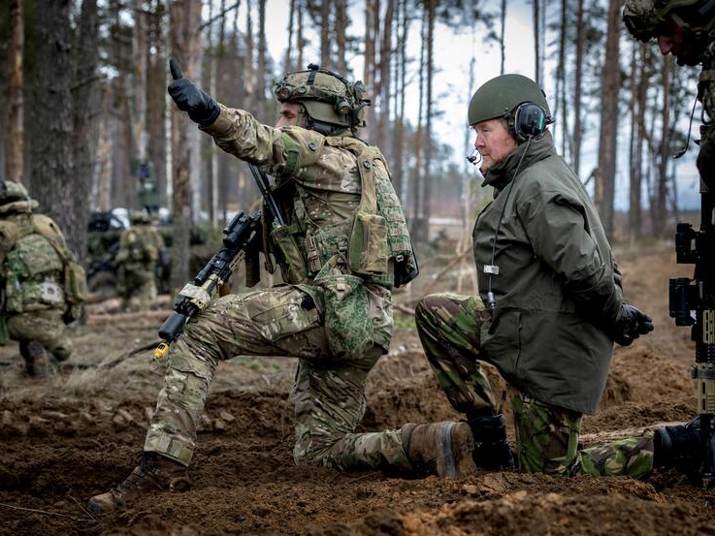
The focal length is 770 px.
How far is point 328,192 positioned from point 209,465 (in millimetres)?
1819

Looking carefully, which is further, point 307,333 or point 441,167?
point 441,167

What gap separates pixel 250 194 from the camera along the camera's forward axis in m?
22.7

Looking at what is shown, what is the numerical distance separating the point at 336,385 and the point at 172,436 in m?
1.19

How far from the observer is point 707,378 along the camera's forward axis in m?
3.77

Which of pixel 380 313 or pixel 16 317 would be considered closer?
pixel 380 313

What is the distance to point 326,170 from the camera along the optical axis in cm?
448

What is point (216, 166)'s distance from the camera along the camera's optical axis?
40.4 m

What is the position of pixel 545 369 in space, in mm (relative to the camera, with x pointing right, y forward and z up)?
(912, 3735, -493)

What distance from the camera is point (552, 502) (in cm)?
286

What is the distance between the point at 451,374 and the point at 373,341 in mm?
537

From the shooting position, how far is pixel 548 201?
3626 millimetres

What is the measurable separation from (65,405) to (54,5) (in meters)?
6.42

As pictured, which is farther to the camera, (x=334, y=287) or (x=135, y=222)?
(x=135, y=222)

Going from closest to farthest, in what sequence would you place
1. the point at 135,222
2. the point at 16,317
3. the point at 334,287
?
the point at 334,287 → the point at 16,317 → the point at 135,222

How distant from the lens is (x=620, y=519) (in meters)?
2.74

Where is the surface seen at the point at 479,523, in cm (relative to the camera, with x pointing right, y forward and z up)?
(44, 279, -93)

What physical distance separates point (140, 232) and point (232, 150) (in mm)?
12241

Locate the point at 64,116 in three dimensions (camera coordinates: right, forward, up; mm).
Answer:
(-4100, 10727, 2118)

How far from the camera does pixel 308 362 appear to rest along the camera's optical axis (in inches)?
193

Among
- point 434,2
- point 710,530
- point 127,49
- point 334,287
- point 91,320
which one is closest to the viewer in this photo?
point 710,530

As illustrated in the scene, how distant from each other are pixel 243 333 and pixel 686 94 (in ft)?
95.3

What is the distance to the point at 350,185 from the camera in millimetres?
4578
